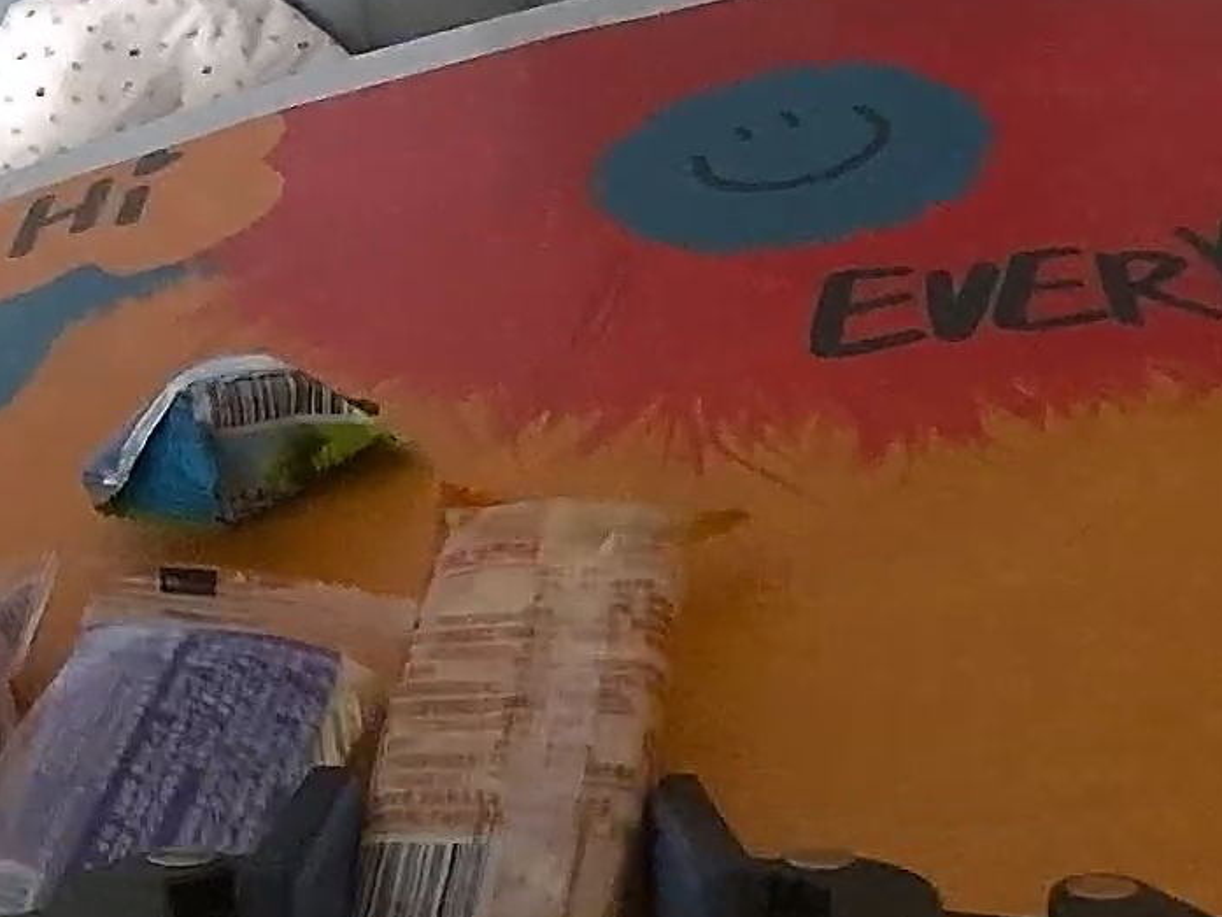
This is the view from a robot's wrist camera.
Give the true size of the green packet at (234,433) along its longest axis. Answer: about 1.8in
